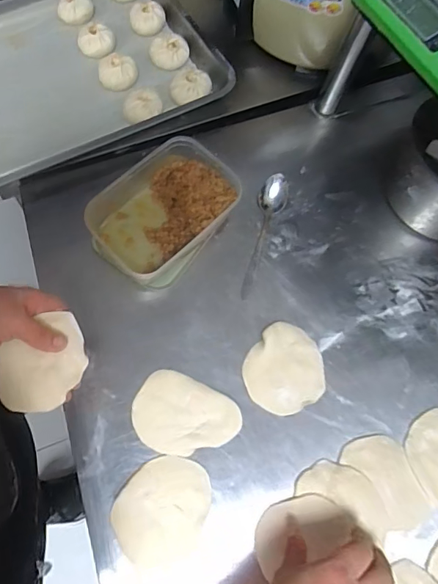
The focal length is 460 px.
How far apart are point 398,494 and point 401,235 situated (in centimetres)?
32.2

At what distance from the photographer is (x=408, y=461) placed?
60.4cm

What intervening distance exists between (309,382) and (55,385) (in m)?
0.31

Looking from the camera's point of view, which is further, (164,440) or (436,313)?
(436,313)

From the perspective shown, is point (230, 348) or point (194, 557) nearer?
point (230, 348)

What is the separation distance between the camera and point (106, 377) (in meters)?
0.59

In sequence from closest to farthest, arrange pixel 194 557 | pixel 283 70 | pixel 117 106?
pixel 117 106 → pixel 283 70 → pixel 194 557

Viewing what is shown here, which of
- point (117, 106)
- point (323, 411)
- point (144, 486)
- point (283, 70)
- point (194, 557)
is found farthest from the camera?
point (194, 557)

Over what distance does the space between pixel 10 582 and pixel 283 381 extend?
34.2 cm

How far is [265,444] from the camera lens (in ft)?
1.95

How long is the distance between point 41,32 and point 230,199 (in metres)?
0.50

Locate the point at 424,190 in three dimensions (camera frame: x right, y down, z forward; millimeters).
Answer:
(260, -140, 627)

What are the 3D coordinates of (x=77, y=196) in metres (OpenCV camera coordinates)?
(-0.231, -0.156, 0.701)

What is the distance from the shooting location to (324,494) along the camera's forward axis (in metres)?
0.58

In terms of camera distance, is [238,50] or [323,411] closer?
[323,411]

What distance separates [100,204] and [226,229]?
0.611ft

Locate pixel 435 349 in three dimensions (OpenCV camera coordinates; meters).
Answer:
(0.262, 0.059, 0.652)

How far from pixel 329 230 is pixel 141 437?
14.71 inches

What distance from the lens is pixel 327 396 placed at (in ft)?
2.03

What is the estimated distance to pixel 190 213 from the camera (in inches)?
24.24

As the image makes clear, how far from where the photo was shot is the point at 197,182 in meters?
0.62

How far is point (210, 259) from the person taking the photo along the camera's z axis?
647mm

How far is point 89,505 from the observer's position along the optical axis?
1.820ft
